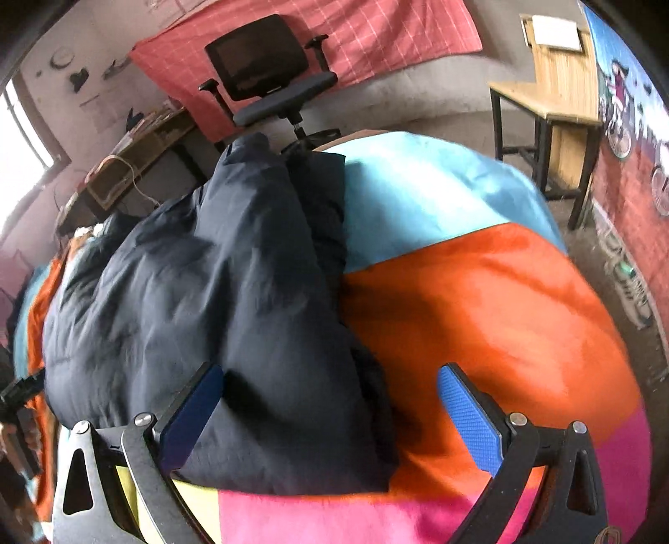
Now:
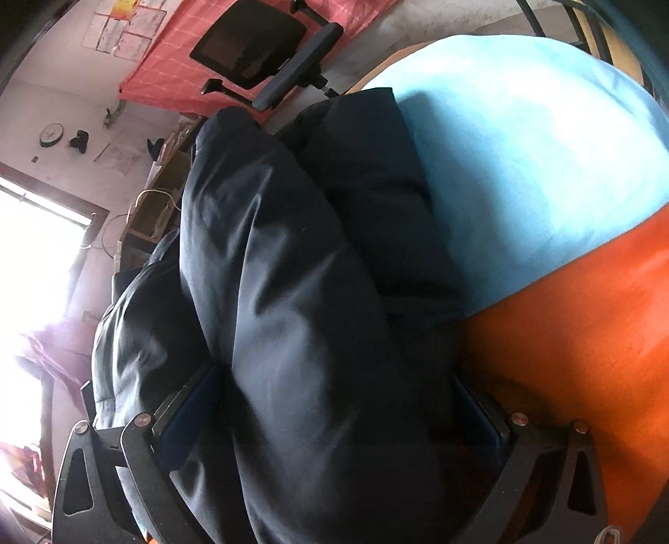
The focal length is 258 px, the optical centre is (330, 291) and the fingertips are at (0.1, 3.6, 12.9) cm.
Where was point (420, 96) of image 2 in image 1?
[358, 165]
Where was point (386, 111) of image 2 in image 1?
[337, 169]
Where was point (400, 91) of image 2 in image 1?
[349, 158]
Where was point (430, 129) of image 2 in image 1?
[356, 184]
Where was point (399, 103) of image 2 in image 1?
[345, 166]
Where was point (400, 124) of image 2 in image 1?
[341, 178]
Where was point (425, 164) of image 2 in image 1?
[347, 201]
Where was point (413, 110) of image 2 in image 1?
[351, 172]
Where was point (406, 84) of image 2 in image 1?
[354, 155]
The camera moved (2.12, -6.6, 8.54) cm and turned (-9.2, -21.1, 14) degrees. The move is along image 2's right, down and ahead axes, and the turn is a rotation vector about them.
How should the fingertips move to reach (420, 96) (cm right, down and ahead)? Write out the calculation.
In image 1: (358, 165)
Lens distortion: too large to triangulate
Depth by eye ≈ 11.7 cm
Right of the camera ≈ 5.5 cm
Down from the camera ≈ -11.9 cm
From the fingertips = (right, down, depth) - fingertips = (5.5, -11.9, 11.7) - (0.1, 3.6, 12.9) = (5.4, -15.5, -1.2) cm
Between the fingers? no
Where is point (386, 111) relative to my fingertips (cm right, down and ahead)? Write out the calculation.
In image 1: (337, 169)
Lens distortion: too large to triangulate
Depth by eye ≈ 11.2 cm
Right of the camera ≈ 3.0 cm
Down from the camera ≈ -9.7 cm
From the fingertips = (right, down, depth) - fingertips = (3.0, -9.7, 11.2) - (0.1, 3.6, 12.9) = (2.9, -13.3, -1.7) cm
Between the fingers? no
